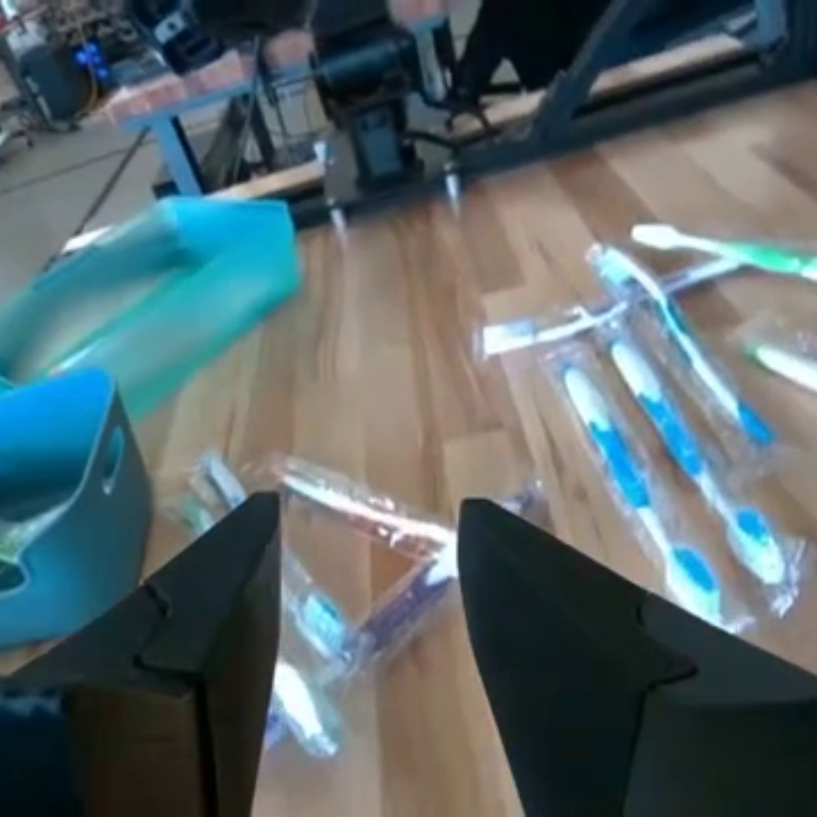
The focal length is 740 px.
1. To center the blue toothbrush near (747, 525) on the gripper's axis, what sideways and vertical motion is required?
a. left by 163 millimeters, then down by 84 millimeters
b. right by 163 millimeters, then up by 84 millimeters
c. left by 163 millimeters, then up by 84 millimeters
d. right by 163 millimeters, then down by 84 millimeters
d.
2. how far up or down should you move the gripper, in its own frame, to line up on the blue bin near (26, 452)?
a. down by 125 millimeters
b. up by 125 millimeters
a.
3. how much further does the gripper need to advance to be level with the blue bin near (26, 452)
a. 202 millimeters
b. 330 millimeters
b.
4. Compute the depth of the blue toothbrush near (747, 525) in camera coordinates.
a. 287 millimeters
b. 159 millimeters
a.
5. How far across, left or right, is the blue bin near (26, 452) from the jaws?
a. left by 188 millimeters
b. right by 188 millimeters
a.
